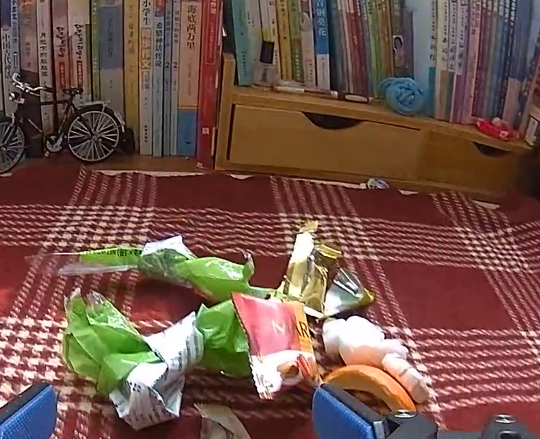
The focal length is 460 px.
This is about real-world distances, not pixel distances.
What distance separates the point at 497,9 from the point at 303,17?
0.879 ft

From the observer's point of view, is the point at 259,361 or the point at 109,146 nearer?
the point at 259,361

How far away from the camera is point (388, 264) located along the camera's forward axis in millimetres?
401

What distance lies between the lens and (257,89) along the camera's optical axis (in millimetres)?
521

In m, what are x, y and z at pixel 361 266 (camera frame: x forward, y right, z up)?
(0.391, 0.080, -0.038)

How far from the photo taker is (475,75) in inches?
21.89

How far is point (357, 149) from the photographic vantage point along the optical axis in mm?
543

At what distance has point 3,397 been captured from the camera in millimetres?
213

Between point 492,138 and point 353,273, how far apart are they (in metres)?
0.339

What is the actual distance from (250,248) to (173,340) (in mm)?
158

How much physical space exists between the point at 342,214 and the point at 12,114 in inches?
14.38

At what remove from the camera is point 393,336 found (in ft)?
1.039

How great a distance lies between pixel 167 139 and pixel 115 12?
0.547ft

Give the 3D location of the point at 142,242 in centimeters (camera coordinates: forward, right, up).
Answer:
(36.4, -10.3, -1.8)

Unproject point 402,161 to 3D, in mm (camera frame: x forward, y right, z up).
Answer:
(560, 167, 75)

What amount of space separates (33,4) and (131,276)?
1.096 ft

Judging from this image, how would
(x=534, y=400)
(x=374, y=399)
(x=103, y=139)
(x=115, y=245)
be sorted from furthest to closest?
(x=103, y=139) > (x=115, y=245) > (x=534, y=400) > (x=374, y=399)

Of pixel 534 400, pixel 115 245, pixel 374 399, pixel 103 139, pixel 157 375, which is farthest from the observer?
pixel 103 139

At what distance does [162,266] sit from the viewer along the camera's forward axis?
306 millimetres

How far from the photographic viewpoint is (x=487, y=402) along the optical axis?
0.906ft

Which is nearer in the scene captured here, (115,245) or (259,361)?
(259,361)

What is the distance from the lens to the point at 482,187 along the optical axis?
0.597 meters

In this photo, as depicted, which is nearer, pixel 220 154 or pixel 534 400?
pixel 534 400
